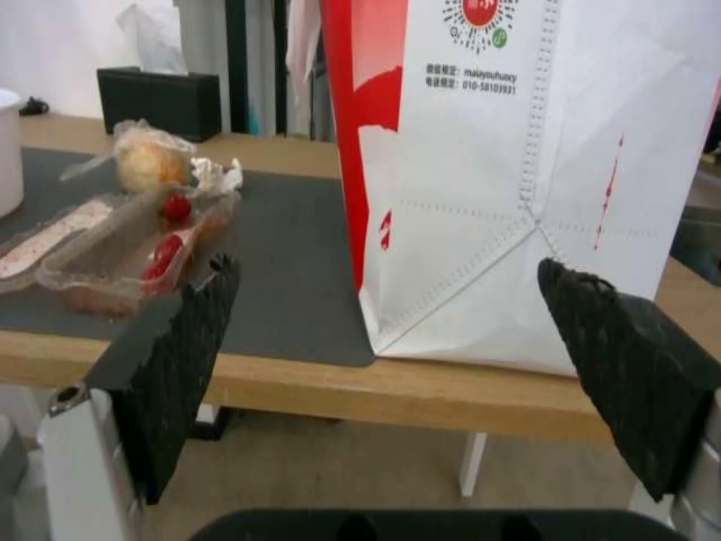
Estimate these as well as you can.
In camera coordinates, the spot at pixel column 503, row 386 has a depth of 28.0 centimetres.
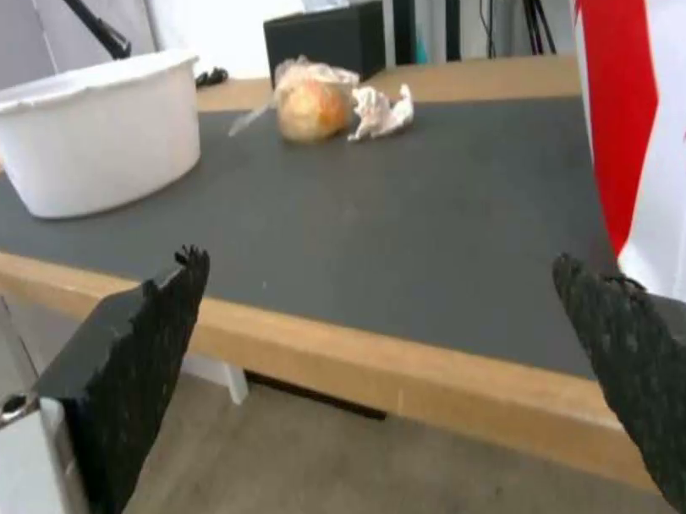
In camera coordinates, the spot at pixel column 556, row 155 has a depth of 37.1 centimetres.
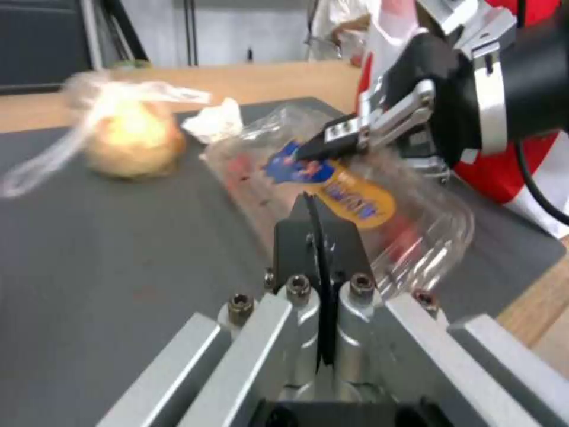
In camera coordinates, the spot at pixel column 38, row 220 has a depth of 23.1 centimetres.
